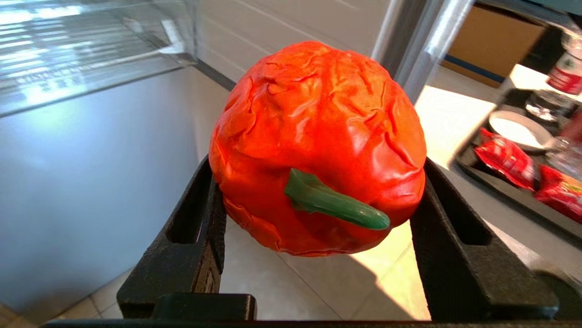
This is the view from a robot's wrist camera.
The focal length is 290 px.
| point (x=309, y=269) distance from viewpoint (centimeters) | 124.4 |
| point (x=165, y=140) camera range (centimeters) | 87.8 |
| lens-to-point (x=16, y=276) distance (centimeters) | 77.5 |
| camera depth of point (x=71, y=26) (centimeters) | 55.8 |
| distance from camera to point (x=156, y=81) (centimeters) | 74.8 |
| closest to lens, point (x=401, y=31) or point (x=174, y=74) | point (x=401, y=31) |
